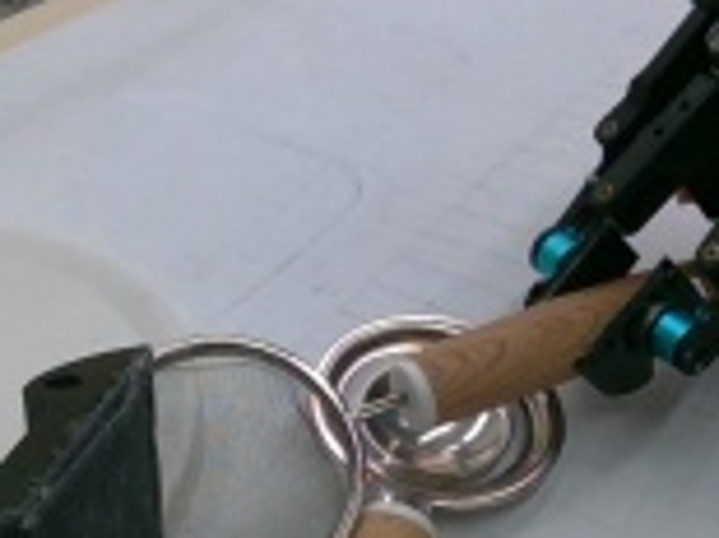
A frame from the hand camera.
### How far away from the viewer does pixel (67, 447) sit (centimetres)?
Approx. 7.8 centimetres.

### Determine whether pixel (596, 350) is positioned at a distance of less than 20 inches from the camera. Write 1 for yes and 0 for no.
1

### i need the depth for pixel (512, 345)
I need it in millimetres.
Approx. 273 millimetres.

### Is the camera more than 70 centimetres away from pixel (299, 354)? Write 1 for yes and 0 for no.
0

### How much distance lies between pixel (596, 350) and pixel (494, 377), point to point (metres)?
Approx. 0.034 metres.

